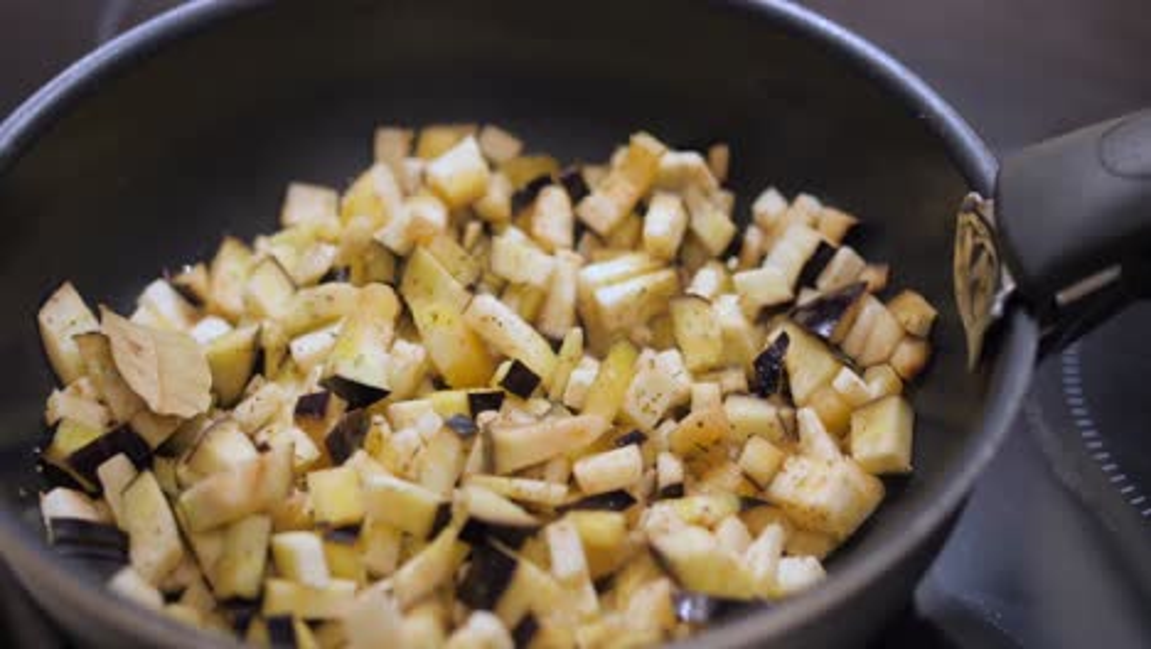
How long is the diced eggplant located at (542, 441) in actual size?
=> about 2.7 centimeters
Looking at the eggplant cube located at (825, 495), how wide is it?
=> about 1.6 centimeters
So how far is the eggplant cube located at (825, 495) from the browned eggplant piece located at (109, 451)?
=> about 16.5 centimeters
How wide is the browned eggplant piece located at (109, 451), for grasping purposes?
=> about 1.2 centimeters
